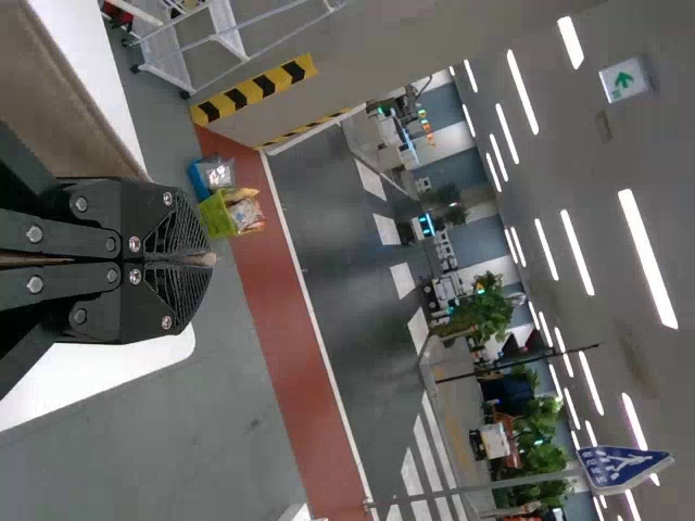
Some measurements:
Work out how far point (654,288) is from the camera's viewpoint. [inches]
About 143.7 in
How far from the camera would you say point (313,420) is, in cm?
About 281.0 cm
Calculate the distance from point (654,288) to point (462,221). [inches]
About 317.6 in
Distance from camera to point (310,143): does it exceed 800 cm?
No
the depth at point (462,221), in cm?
About 1161.4 cm
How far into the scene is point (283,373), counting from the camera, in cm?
About 264.0 cm
